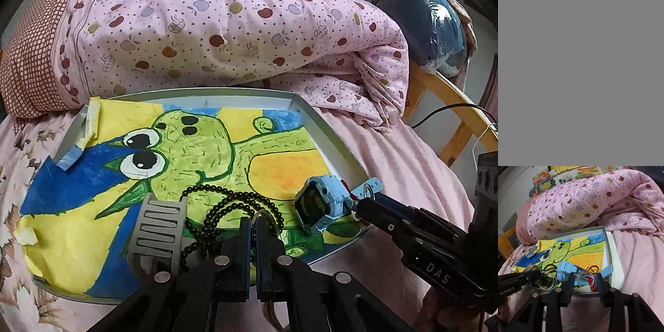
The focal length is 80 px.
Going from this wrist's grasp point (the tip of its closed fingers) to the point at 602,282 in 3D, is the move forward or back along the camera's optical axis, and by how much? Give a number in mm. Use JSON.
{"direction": "back", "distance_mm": 40}

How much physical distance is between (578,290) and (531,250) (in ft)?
1.13

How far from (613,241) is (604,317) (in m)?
0.23

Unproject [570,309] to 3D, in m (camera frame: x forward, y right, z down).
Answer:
(0.113, -0.021, 0.111)

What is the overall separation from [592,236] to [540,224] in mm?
241

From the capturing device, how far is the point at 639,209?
22.0cm

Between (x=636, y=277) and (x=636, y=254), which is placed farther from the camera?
(x=636, y=254)

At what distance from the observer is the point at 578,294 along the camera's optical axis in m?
0.11

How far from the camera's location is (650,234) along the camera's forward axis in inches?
7.40

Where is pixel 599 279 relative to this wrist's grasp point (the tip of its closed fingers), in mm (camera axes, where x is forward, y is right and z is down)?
(-32, 15, -7)

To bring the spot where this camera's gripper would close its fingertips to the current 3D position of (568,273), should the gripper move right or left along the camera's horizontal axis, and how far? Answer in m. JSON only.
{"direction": "left", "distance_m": 0.031}

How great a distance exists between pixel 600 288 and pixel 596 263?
0.380 feet

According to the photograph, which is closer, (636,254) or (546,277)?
(636,254)

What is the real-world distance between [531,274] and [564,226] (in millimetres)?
233

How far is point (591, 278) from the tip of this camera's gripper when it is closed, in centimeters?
1.3

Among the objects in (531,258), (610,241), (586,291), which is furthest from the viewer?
(531,258)

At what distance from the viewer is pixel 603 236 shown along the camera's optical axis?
0.27 metres

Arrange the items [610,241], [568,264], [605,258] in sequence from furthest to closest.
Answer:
1. [610,241]
2. [605,258]
3. [568,264]

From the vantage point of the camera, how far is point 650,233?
0.19 meters

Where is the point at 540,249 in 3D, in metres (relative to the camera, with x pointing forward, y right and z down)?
(0.363, -0.205, 0.001)

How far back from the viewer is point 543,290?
150 millimetres

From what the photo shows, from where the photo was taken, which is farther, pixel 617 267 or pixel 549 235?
pixel 549 235

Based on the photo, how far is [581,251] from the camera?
0.25 meters

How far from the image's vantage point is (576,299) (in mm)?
128

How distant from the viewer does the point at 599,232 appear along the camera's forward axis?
29.3 cm

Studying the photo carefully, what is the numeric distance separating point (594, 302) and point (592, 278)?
1.80 inches

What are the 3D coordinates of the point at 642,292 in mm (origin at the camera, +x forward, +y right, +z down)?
(85, 104, 72)
